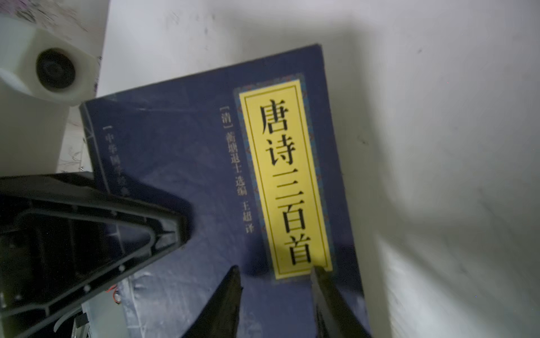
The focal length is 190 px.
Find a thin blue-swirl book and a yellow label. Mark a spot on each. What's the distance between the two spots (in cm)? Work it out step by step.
Thin blue-swirl book: at (216, 144), depth: about 9.5 cm
Yellow label: at (272, 104), depth: about 9.1 cm
Difference across the image: about 3.3 cm
Depth difference = 9.5 - 9.1 = 0.4 cm
Distance = sqrt(difference across the image^2 + depth difference^2) = sqrt(3.3^2 + 0.4^2) = 3.3 cm
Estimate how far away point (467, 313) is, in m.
0.10
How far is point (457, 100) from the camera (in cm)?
8.8
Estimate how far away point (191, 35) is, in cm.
20.5
